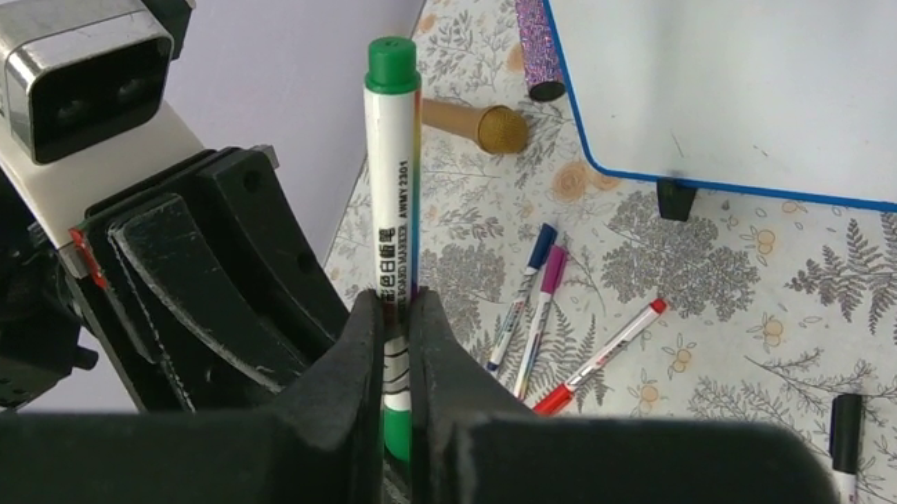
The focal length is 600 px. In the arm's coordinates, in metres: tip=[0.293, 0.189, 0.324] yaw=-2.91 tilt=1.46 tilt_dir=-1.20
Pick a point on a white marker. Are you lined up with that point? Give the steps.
White marker: at (394, 79)
Where the gripper would land, going straight down: (856, 433)
Gap right in the picture ~ 0.049 m (measured parallel to the ground, though from here the point appears left of the landing spot)
Gap up in the picture ~ 0.014 m
Picture right, in the arm's axes = (cos(yaw), sin(yaw)) = (cos(-2.91), sin(-2.91)) = (-0.973, -0.230)
Picture up, in the arm's axes = (-sin(yaw), cos(yaw)) = (0.230, -0.973)
Move = gap right * picture right + gap up * picture up = 0.049 * (-0.973, -0.230) + 0.014 * (0.230, -0.973) = (-0.044, -0.025) m
Goal = tip + move = (0.293, 0.189) + (-0.044, -0.025) = (0.249, 0.164) m
Distance to move = sqrt((-0.044)**2 + (-0.025)**2) = 0.051 m
Lined up (within 0.02 m)? 0.051 >= 0.02, so no
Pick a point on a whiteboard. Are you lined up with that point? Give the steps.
Whiteboard: at (765, 10)
Where the gripper would land, going straight down: (856, 433)
Gap right in the picture ~ 0.056 m (measured parallel to the ground, though from here the point appears left of the landing spot)
Gap up in the picture ~ 0.202 m
Picture right, in the arm's axes = (cos(yaw), sin(yaw)) = (cos(-2.91), sin(-2.91)) = (-0.973, -0.230)
Picture up, in the arm's axes = (-sin(yaw), cos(yaw)) = (0.230, -0.973)
Move = gap right * picture right + gap up * picture up = 0.056 * (-0.973, -0.230) + 0.202 * (0.230, -0.973) = (-0.008, -0.209) m
Goal = tip + move = (0.293, 0.189) + (-0.008, -0.209) = (0.285, -0.020) m
Distance to move = sqrt((-0.008)**2 + (-0.209)**2) = 0.209 m
Lined up (within 0.02 m)? 0.209 >= 0.02, so no
